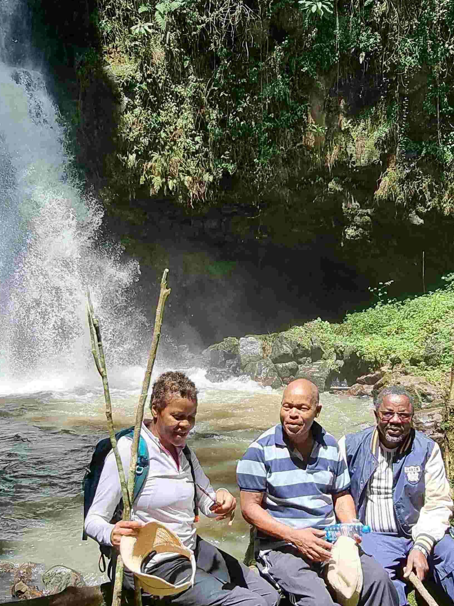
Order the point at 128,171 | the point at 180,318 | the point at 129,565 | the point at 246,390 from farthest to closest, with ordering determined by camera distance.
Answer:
1. the point at 180,318
2. the point at 128,171
3. the point at 246,390
4. the point at 129,565

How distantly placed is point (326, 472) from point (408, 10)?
13.7 meters

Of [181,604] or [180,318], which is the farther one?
[180,318]

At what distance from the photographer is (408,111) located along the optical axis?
47.8 feet

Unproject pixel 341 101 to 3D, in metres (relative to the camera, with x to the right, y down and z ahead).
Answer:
(2.73, -4.82, 14.67)

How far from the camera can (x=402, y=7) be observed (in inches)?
554

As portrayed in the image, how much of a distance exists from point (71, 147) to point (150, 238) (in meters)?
3.11

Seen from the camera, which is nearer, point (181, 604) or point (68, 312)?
point (181, 604)

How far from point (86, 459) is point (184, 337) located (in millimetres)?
9416

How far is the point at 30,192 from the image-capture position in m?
15.2

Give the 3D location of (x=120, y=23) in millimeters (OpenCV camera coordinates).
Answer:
(-2533, -6644, 14337)

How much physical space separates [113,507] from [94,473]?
196 mm

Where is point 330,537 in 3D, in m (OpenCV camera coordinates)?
(0.50, 1.13, 3.16)

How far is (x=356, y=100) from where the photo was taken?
14.7 metres

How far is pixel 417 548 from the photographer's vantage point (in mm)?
3225

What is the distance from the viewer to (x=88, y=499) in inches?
117

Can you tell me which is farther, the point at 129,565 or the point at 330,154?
the point at 330,154

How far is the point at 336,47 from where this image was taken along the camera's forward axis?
1412cm

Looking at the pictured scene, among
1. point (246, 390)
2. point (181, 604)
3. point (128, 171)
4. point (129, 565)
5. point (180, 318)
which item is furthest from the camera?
point (180, 318)

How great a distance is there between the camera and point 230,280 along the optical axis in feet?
57.2

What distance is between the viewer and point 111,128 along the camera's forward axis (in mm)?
14697

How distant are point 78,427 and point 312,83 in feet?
31.6

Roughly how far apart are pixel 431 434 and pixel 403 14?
34.3 feet
